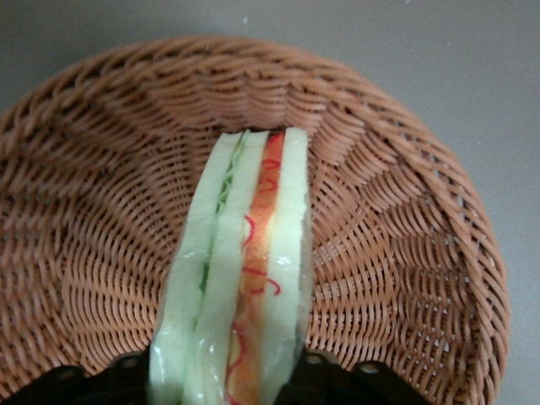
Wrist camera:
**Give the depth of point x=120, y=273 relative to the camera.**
Somewhere near 0.200 m.

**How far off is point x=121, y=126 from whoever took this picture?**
The depth is 0.170 m.

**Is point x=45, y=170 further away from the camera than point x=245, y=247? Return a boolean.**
True

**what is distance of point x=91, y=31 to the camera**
Roughly 0.192 m.

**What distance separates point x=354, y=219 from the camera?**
Roughly 0.190 m.

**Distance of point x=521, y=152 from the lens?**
Approximately 0.193 m.

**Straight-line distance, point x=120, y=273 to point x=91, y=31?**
Estimated: 0.146 m.

